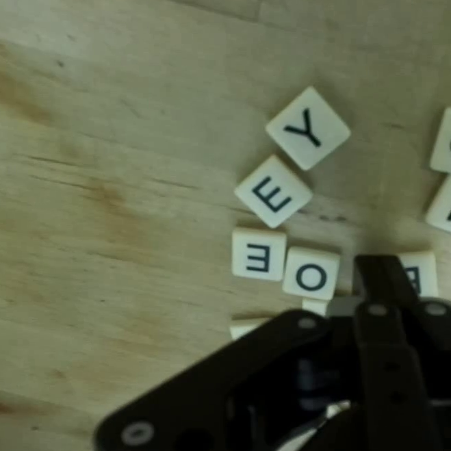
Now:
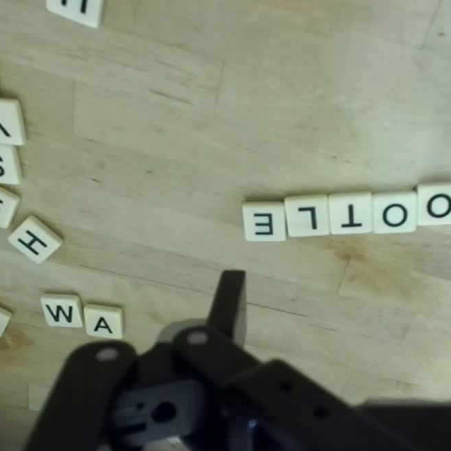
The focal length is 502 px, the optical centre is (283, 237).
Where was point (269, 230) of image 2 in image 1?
out of view
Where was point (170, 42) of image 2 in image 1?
out of view
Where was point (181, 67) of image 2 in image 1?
out of view
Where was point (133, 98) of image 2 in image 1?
out of view
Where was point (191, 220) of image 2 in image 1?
out of view
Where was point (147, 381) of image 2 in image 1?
on the gripper
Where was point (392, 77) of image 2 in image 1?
out of view
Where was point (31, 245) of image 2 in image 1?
hidden
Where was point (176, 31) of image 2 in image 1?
out of view
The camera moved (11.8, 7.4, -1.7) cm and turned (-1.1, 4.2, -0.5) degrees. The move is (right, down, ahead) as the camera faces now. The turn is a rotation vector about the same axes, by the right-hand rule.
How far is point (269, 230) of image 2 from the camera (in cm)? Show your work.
In image 1: out of view, so can't triangulate
Depth by eye: about 22.3 cm
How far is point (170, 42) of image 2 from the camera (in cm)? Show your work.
In image 1: out of view, so can't triangulate
Depth by eye: about 18.7 cm
